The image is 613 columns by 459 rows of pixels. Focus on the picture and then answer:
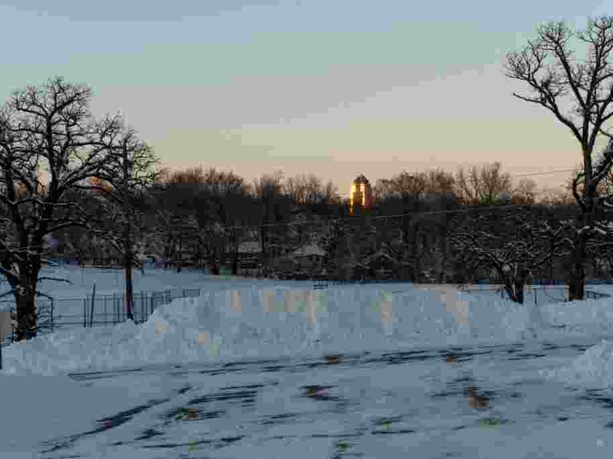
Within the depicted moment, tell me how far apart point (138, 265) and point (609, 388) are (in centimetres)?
2392

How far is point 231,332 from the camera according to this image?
27.8m

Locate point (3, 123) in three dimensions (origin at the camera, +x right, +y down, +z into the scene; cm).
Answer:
(-1297, -453, 3197)

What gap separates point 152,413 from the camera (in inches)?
605

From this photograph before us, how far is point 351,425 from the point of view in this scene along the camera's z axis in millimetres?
12811

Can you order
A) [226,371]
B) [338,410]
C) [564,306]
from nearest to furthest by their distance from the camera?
[338,410]
[226,371]
[564,306]

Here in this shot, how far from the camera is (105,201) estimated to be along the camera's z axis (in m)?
34.2

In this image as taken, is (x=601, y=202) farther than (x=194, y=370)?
Yes

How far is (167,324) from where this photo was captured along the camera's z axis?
2729cm

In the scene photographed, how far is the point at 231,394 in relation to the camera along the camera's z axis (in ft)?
57.1

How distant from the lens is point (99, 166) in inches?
1291

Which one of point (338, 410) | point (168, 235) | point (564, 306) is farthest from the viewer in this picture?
point (168, 235)

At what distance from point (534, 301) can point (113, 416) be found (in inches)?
1483

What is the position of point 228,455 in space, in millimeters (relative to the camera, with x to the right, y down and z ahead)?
(-1142, 3321, 10877)

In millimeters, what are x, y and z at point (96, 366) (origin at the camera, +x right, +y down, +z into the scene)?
(-7049, 4610, 25008)

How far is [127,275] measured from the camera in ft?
121

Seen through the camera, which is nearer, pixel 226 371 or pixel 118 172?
pixel 226 371

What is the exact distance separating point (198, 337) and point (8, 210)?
40.8ft

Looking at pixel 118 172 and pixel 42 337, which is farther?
pixel 118 172

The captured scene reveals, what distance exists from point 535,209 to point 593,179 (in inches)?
1130

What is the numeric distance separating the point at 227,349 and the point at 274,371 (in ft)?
18.6

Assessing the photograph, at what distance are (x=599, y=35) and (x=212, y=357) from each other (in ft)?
83.0

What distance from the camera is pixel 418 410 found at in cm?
1393
